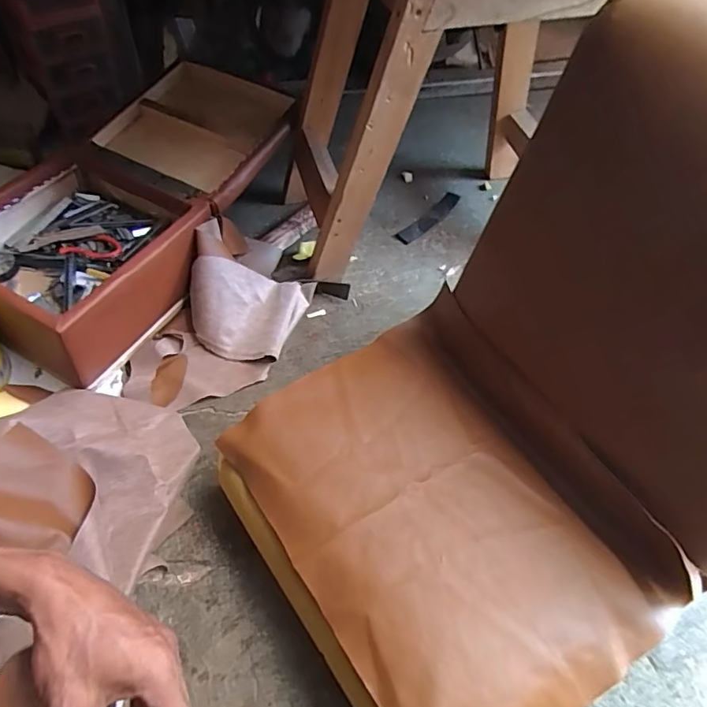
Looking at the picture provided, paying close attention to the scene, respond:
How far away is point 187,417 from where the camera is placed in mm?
686

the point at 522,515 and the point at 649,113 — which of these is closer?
the point at 649,113

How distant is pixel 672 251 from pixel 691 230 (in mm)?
22

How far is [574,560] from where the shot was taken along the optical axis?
0.496 metres

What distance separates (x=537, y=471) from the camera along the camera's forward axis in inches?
21.14

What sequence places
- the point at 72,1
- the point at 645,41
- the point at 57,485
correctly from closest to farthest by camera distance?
the point at 645,41 < the point at 57,485 < the point at 72,1

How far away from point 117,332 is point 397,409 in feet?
1.274

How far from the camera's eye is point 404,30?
536 mm

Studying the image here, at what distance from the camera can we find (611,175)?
46.1 centimetres

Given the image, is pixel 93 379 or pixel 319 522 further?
pixel 93 379

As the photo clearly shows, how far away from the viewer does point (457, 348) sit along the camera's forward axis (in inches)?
23.93

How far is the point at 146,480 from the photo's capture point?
23.79 inches

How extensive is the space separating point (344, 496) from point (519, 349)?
23.6 centimetres

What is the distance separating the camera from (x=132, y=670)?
313 mm

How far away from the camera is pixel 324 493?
1.662 ft

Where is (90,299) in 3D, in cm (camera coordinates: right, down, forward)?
(-31.1, -6.4, 58.9)

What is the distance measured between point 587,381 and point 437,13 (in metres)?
0.403

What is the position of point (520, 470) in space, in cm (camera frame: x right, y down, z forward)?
(16.6, 11.6, 53.8)

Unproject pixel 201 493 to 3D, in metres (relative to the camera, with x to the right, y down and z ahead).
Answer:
(-0.188, 0.171, 0.633)

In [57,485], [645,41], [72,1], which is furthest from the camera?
[72,1]

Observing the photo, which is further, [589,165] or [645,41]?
[589,165]

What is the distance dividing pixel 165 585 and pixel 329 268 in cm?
48.3

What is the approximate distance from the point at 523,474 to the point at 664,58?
371 millimetres
